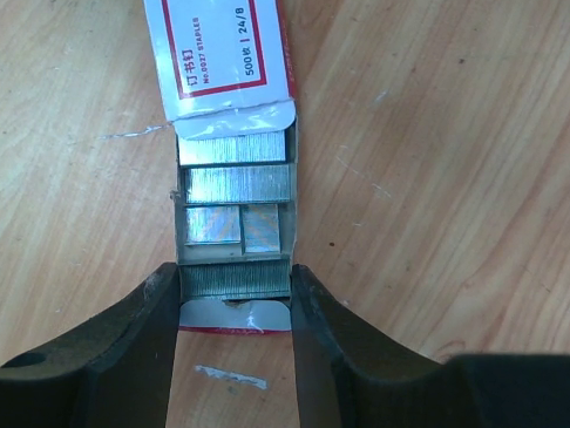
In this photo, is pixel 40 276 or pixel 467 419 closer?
pixel 467 419

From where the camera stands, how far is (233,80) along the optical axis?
135 millimetres

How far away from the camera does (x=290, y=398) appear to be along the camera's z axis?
0.161 m

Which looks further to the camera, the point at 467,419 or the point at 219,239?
the point at 219,239

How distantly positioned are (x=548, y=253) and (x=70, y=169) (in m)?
0.162

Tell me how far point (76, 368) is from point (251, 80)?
96mm

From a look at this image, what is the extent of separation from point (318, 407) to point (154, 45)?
0.361 feet

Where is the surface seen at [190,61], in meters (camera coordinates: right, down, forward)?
(-0.028, -0.045, 0.134)

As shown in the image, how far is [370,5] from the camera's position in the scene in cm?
14.4

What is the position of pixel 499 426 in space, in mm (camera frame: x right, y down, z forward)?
(14, 14, 31)

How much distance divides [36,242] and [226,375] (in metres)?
0.082

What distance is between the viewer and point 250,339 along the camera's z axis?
0.159 metres

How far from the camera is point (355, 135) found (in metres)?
0.150

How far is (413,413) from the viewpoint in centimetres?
4.3

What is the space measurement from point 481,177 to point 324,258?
2.25 inches

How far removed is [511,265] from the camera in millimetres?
155

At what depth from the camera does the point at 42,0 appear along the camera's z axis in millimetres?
144

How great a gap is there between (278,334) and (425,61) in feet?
0.334

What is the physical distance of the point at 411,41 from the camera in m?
0.146

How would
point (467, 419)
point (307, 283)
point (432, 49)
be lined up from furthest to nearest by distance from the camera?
point (432, 49)
point (307, 283)
point (467, 419)

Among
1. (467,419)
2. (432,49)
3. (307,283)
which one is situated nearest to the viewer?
(467,419)

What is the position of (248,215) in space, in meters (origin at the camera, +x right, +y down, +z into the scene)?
(-0.012, 0.000, 0.147)

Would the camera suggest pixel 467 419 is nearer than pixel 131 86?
Yes
